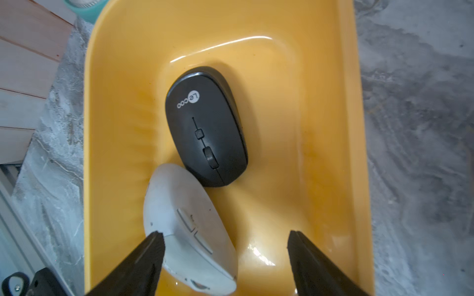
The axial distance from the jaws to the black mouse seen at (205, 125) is 6 centimeters.
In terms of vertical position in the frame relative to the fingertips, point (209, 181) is further up.
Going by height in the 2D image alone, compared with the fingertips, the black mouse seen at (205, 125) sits higher.
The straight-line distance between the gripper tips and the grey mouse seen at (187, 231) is 3 centimeters.
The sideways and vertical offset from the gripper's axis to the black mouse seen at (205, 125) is 2 centimeters left and 4 centimeters up.
